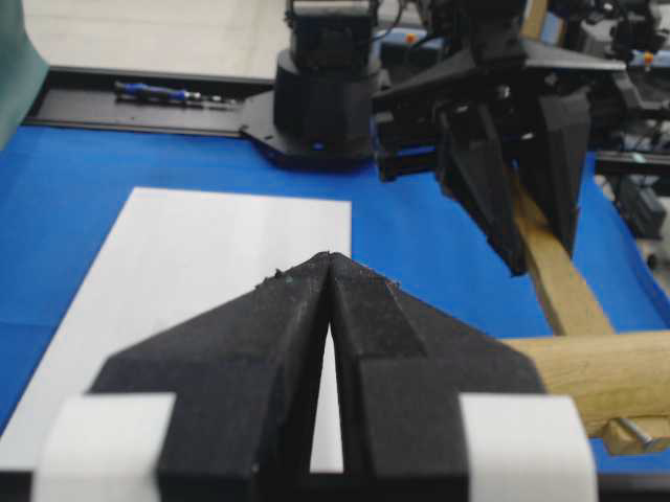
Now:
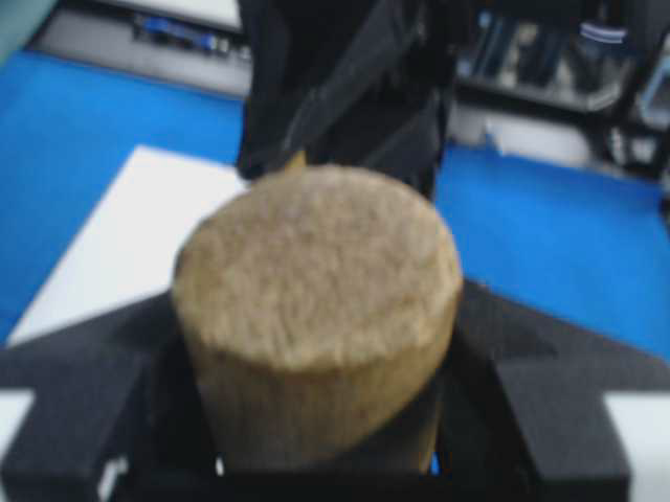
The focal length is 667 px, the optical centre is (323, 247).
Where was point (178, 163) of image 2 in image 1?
[170, 194]
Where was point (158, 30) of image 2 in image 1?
[136, 91]
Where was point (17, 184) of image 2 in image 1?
[36, 230]
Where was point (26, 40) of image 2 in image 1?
[24, 116]
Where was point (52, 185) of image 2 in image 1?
[66, 226]
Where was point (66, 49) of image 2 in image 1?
[60, 119]
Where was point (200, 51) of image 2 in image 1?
[176, 104]
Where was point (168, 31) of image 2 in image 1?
[145, 91]
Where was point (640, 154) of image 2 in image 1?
hidden
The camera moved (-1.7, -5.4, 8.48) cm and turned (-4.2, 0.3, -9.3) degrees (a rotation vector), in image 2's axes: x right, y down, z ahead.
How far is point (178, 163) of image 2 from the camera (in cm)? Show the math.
Match in image 1: (170, 194)
Lens distortion: small
Corrected for the turn = (170, 194) rotated by (4.2, -0.3, 9.3) degrees = (179, 120)
Parallax in y = 120 - 163 = -43 px
Pixels from centre = 120 - 247 = -127 px
Depth = (focal length * move down - pixels from centre * move ahead) / parallax = (667 * (-5.4) - (-127) * 8.48) / (-43) = (-3601.8 - (-1076.96)) / (-43) = -2524.84 / (-43) = 58.7 cm
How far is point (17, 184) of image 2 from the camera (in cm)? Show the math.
Match in image 1: (36, 230)
Lens distortion: small
Corrected for the turn = (36, 230) rotated by (4.2, -0.3, 9.3) degrees = (40, 134)
Parallax in y = 134 - 184 = -50 px
Pixels from centre = 134 - 247 = -113 px
Depth = (focal length * move down - pixels from centre * move ahead) / parallax = (667 * (-5.4) - (-113) * 8.48) / (-50) = (-3601.8 - (-958.24)) / (-50) = -2643.56 / (-50) = 52.9 cm
